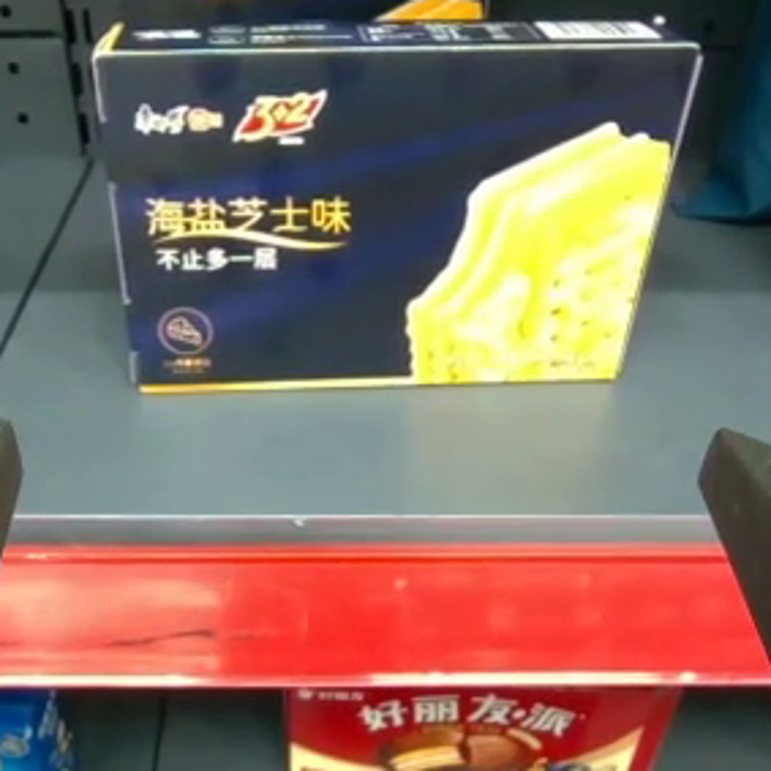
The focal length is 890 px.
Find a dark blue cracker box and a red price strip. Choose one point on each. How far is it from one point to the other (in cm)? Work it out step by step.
Dark blue cracker box: at (396, 213), depth ≈ 25.3 cm
Red price strip: at (336, 617), depth ≈ 24.3 cm
Difference across the image ≈ 11.5 cm
Depth difference = 25.3 - 24.3 = 1.0 cm
Straight-line distance = √(difference across the image² + depth difference²) = √(11.5² + 1.0²) = 11.5 cm
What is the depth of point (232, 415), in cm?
27.6
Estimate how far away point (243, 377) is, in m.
0.28
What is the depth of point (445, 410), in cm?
27.8
